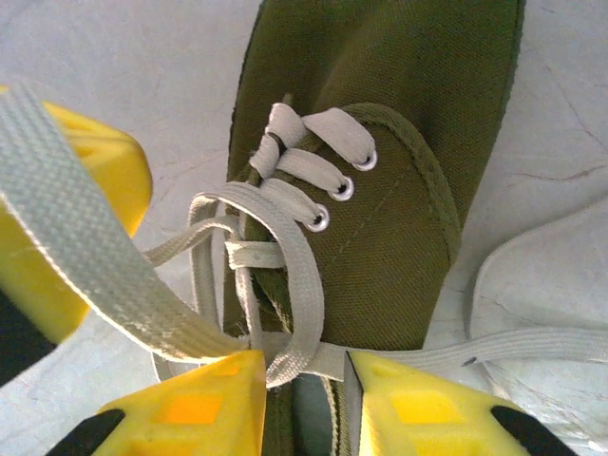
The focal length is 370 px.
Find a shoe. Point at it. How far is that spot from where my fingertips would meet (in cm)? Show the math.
Where the fingertips would meet: pixel (305, 370), depth ≈ 9.3 cm
Shoe: pixel (419, 70), depth ≈ 11.4 cm
Ahead = object depth − fingertip depth = 11.4 − 9.3 = 2.1 cm
Right of the fingertips ≈ 3.5 cm
Down from the fingertips ≈ -8.4 cm
Distance = √(ahead² + right² + down²) = √(2.1² + 3.5² + (-8.4)²) = 9.3 cm
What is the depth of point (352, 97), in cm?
11.6
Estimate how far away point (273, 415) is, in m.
0.130
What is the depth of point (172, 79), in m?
0.206
